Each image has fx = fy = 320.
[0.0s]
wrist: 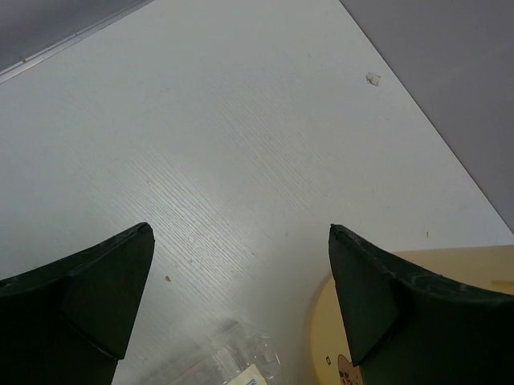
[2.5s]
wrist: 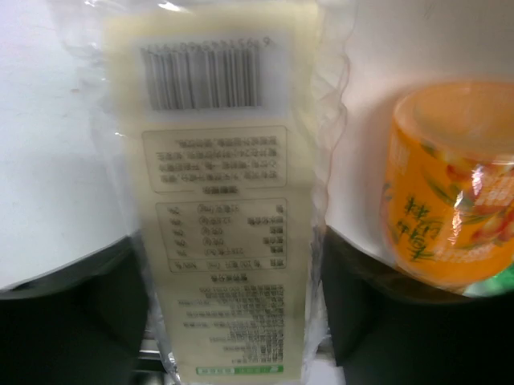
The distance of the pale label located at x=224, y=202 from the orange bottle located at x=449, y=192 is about 8.6 cm.
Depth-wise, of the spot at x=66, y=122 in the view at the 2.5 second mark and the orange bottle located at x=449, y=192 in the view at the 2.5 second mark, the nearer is the orange bottle located at x=449, y=192 in the view at the 2.5 second mark.
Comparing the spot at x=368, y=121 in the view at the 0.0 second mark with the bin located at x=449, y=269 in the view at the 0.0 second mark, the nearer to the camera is the bin located at x=449, y=269 in the view at the 0.0 second mark.
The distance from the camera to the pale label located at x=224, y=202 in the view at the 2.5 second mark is 11.7 cm.
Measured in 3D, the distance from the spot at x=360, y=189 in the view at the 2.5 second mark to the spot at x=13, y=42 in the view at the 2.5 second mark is 18.8 cm.
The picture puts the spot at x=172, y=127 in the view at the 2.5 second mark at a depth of 10.5 cm.
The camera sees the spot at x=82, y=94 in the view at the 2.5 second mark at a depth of 15.3 cm.
